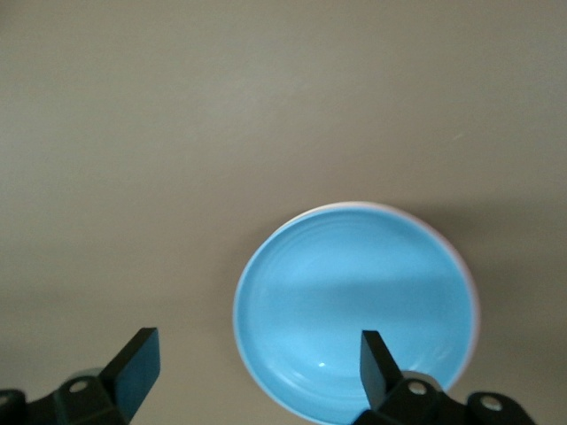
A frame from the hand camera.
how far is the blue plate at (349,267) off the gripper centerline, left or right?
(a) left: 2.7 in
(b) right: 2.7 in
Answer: b
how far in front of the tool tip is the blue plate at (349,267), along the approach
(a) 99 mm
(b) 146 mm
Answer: b
